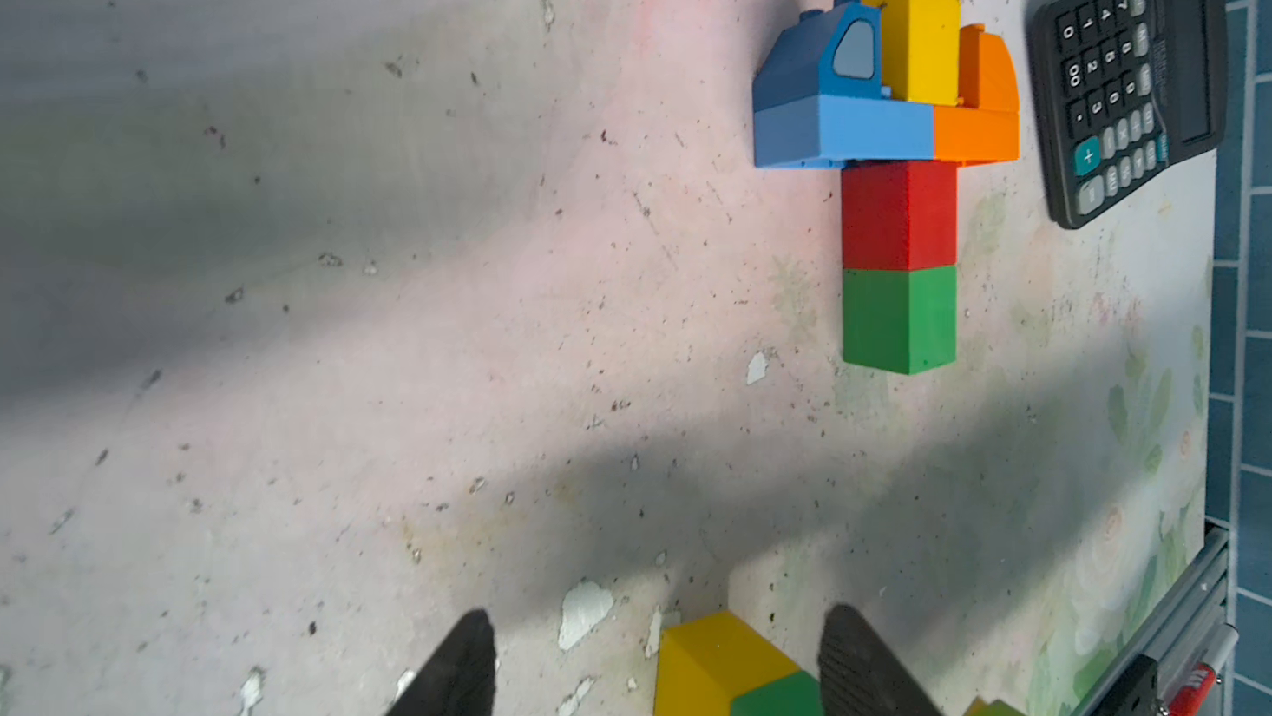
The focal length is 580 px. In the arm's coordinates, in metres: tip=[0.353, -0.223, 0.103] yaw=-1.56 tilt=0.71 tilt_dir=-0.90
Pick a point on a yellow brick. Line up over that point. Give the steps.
Yellow brick: at (917, 7)
Where the gripper would land: (486, 459)
Gap right in the picture ~ 0.146 m
Gap up in the picture ~ 0.137 m
Picture right, in the arm's axes = (cos(yaw), sin(yaw)) = (cos(-1.56), sin(-1.56)) = (0.011, -1.000)
Picture up, in the arm's axes = (-sin(yaw), cos(yaw)) = (1.000, 0.011)
Move = gap right * picture right + gap up * picture up = 0.146 * (0.011, -1.000) + 0.137 * (1.000, 0.011) = (0.139, -0.144) m
Target = tip + move = (0.353, -0.223) + (0.139, -0.144) = (0.492, -0.367) m
Distance to move = sqrt(0.139**2 + (-0.144)**2) = 0.200 m
Already lined up (within 0.02 m)? 0.200 >= 0.02, so no
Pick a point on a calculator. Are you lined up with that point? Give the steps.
Calculator: at (1125, 43)
Where the gripper would land: (486, 459)
Gap right in the picture ~ 0.354 m
Gap up in the picture ~ 0.165 m
Picture right, in the arm's axes = (cos(yaw), sin(yaw)) = (cos(-1.56), sin(-1.56)) = (0.011, -1.000)
Picture up, in the arm's axes = (-sin(yaw), cos(yaw)) = (1.000, 0.011)
Move = gap right * picture right + gap up * picture up = 0.354 * (0.011, -1.000) + 0.165 * (1.000, 0.011) = (0.169, -0.352) m
Target = tip + move = (0.353, -0.223) + (0.169, -0.352) = (0.522, -0.575) m
Distance to move = sqrt(0.169**2 + (-0.352)**2) = 0.390 m
Lined up (within 0.02 m)? 0.390 >= 0.02, so no
